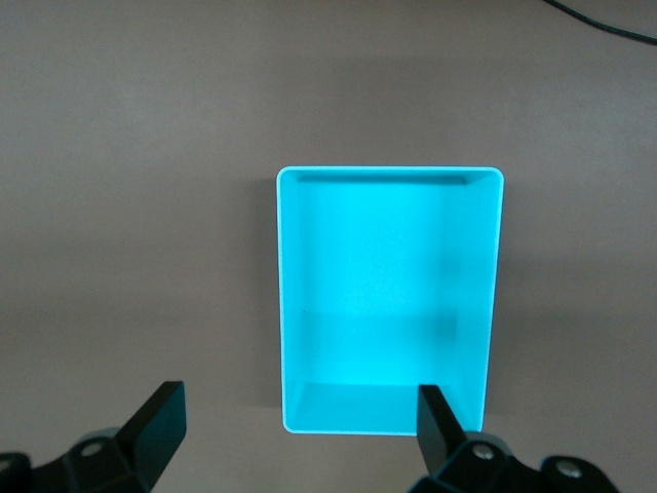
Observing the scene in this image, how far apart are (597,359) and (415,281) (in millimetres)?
281

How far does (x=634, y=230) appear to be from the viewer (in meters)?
0.51

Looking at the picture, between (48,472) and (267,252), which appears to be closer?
(48,472)

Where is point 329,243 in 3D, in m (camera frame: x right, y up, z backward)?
(-0.003, 0.006, -0.532)

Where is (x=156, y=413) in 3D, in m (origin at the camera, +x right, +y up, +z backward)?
(-0.056, -0.053, -0.126)

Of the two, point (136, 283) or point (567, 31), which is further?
point (136, 283)

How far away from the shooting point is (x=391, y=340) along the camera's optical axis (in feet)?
1.81

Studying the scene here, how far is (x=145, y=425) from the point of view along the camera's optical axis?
11.9 cm

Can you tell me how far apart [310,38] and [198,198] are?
25.0cm

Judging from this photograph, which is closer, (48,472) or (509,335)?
(48,472)

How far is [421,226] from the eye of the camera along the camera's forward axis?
52.2 centimetres

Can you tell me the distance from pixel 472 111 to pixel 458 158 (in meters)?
0.06

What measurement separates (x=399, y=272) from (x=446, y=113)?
0.21m

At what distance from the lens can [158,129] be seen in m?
0.52

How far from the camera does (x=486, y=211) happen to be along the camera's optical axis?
43.3 cm

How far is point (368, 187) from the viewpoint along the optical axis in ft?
1.70

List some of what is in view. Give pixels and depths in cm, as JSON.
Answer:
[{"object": "bin", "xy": [390, 268], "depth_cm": 53.4}]

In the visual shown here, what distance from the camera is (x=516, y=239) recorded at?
523mm
